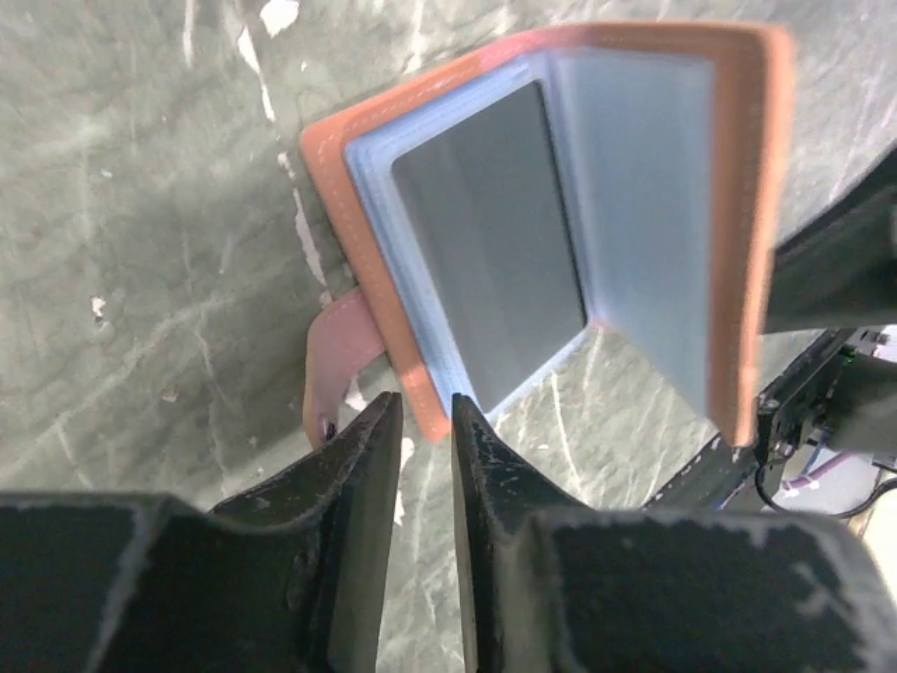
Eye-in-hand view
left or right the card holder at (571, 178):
Right
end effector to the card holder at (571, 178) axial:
0.061 m
